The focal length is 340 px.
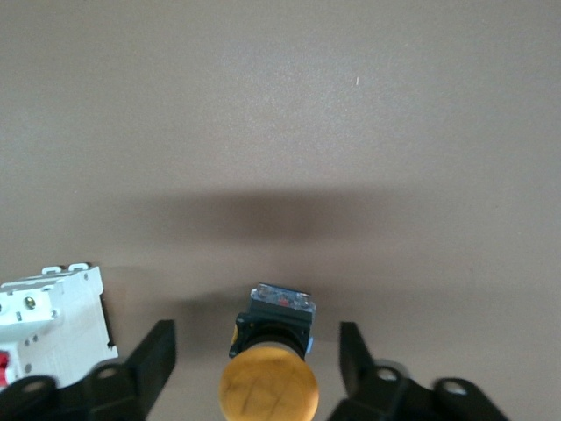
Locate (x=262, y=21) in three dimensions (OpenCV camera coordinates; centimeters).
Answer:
(-1.1, -10.1, 17.9)

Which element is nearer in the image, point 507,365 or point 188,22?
point 188,22

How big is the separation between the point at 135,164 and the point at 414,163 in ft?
0.52

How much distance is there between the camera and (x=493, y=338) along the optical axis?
19.9 cm

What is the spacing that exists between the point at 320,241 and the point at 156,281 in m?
0.10

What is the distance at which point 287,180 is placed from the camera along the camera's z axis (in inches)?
7.53

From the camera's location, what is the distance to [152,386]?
0.414ft

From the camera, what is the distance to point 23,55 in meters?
0.19

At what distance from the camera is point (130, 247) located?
202 mm

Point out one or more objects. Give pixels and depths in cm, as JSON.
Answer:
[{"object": "yellow button", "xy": [266, 386], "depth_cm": 12.6}]

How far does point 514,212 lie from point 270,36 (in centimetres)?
16.6

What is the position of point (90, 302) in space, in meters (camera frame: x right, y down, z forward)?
(-0.111, 0.052, 0.194)

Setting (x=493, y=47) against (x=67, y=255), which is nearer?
(x=493, y=47)

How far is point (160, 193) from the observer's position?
0.20m

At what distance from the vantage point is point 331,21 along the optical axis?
0.18 metres

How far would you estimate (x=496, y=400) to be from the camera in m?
0.20

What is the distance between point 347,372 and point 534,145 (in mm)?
156
